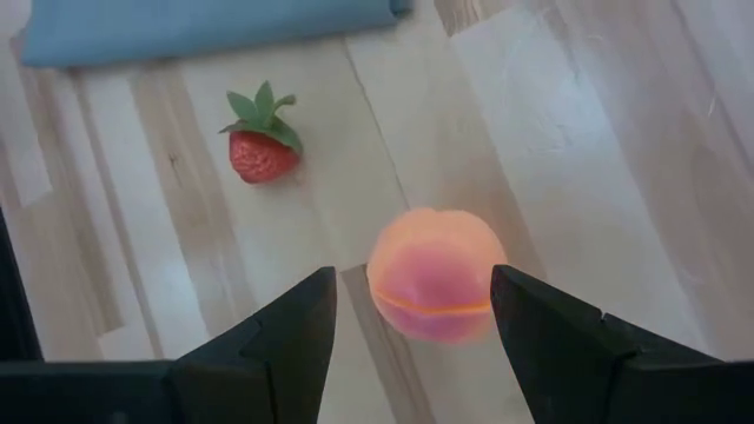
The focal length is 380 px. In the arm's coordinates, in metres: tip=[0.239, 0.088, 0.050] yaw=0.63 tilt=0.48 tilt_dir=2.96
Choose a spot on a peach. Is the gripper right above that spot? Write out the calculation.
Peach: at (438, 252)
Where the gripper would land: (431, 268)
Error right in the image ≈ 0.002 m
Error up in the image ≈ 0.006 m
Image right, in the arm's axes = (cos(yaw), sin(yaw)) = (cos(0.63), sin(0.63)) = (0.808, 0.589)
Image up, in the arm's axes = (-sin(yaw), cos(yaw)) = (-0.589, 0.808)
Move = error right × image right + error up × image up = 0.002 × (0.808, 0.589) + 0.006 × (-0.589, 0.808) = (-0.002, 0.006) m
Target = tip + move = (0.239, 0.088) + (-0.002, 0.006) = (0.237, 0.094) m
Length of the move = √((-0.002)² + 0.006²) = 0.006 m
Lined up (within 0.02 m)? 0.006 < 0.02, so yes
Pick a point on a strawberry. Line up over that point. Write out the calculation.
Strawberry: at (265, 145)
Where the gripper would land: (431, 268)
Error right in the image ≈ -0.077 m
Error up in the image ≈ 0.047 m
Image right, in the arm's axes = (cos(yaw), sin(yaw)) = (cos(0.63), sin(0.63)) = (0.808, 0.589)
Image up, in the arm's axes = (-sin(yaw), cos(yaw)) = (-0.589, 0.808)
Move = error right × image right + error up × image up = -0.077 × (0.808, 0.589) + 0.047 × (-0.589, 0.808) = (-0.090, -0.007) m
Target = tip + move = (0.239, 0.088) + (-0.090, -0.007) = (0.149, 0.081) m
Length of the move = √((-0.090)² + (-0.007)²) = 0.090 m
Already lined up (within 0.02 m)? 0.090 ≥ 0.02, so no
